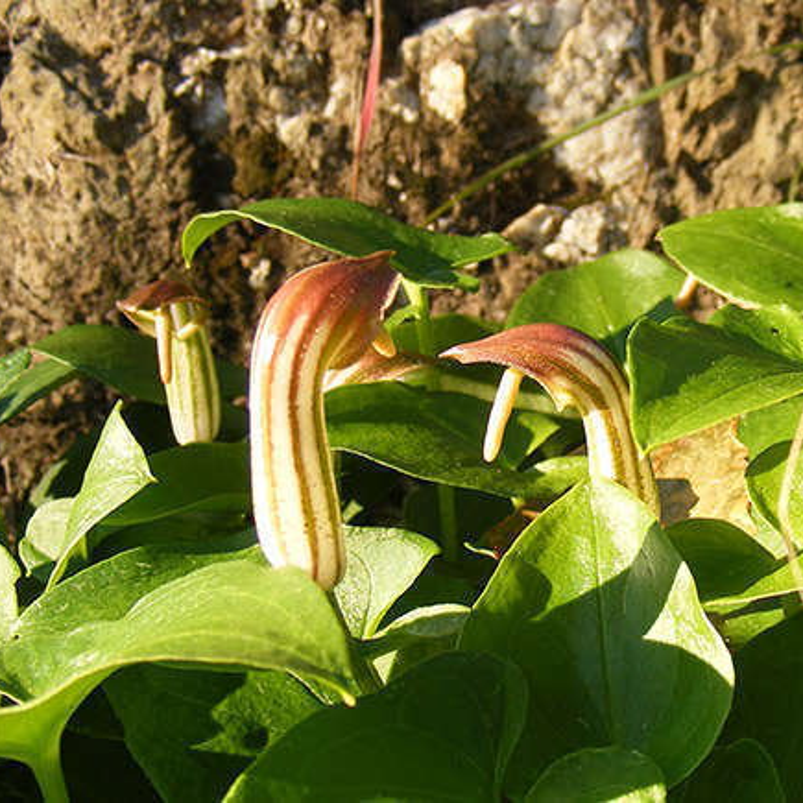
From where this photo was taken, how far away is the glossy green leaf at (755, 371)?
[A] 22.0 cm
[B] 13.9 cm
[A]
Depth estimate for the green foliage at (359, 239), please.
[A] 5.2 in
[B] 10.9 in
[B]
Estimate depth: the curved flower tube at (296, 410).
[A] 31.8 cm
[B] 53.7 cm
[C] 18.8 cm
[C]
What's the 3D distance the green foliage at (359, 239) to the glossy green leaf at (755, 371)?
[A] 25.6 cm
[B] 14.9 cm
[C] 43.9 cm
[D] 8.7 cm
[D]
